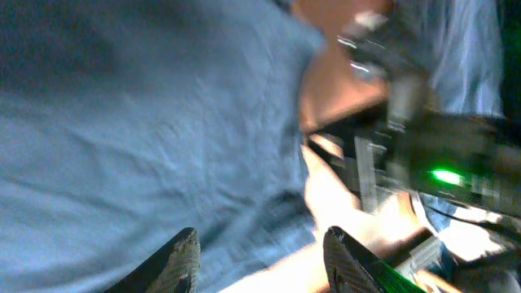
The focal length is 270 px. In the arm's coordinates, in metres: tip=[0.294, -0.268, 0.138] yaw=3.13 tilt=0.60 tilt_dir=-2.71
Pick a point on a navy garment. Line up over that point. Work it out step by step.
Navy garment: pixel (151, 138)
Spot straight below the gripper: (166, 155)
Gap right in the picture: about -0.011 m
Gap up in the picture: about 0.015 m
Picture right, in the arm's axes = (cos(yaw), sin(yaw)) = (cos(3.13), sin(3.13)) = (-1.000, 0.012)
Picture up, in the arm's axes = (-sin(yaw), cos(yaw)) = (-0.012, -1.000)
Move = gap right * picture right + gap up * picture up = -0.011 * (-1.000, 0.012) + 0.015 * (-0.012, -1.000) = (0.011, -0.015) m
Goal = tip + move = (0.294, -0.268) + (0.011, -0.015) = (0.305, -0.283) m
Length of the move = sqrt(0.011^2 + (-0.015)^2) = 0.019 m
Lined up to begin with (within 0.02 m)? 0.019 < 0.02, so yes
